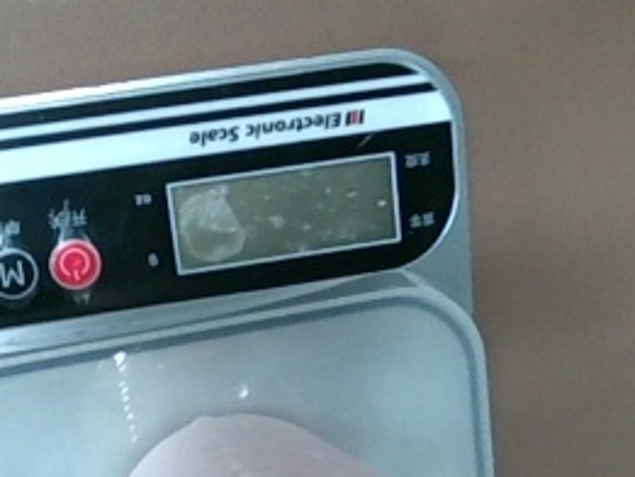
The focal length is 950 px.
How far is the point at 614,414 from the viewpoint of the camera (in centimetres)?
28.4

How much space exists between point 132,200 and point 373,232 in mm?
57

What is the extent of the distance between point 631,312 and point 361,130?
10.6 centimetres

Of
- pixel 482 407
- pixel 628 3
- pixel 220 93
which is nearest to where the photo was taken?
pixel 220 93

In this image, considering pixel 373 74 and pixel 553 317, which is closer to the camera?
pixel 373 74

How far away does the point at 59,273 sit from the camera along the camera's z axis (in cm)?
20.8

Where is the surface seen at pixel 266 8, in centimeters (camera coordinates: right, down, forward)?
(-1.3, -5.6, 23.9)

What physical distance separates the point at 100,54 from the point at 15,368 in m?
0.079

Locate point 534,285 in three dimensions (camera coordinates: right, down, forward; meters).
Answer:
(0.058, 0.014, 0.269)

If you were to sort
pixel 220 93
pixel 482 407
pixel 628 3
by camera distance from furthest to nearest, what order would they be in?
pixel 628 3 > pixel 482 407 > pixel 220 93

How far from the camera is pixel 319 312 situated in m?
0.221

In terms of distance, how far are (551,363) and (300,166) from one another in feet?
0.333

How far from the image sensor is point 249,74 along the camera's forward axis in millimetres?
216

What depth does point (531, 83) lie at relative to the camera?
0.857 ft

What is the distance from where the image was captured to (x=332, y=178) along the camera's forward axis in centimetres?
22.3

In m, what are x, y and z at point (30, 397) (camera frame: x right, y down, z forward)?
(-0.065, 0.036, 0.206)

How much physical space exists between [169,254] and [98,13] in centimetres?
6.2

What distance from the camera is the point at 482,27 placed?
25.5 centimetres

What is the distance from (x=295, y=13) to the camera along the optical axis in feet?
0.791

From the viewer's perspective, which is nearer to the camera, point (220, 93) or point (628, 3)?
point (220, 93)

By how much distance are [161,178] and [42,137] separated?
0.028 meters

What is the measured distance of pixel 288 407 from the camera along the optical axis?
0.724 ft

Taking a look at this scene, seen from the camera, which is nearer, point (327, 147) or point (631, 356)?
point (327, 147)
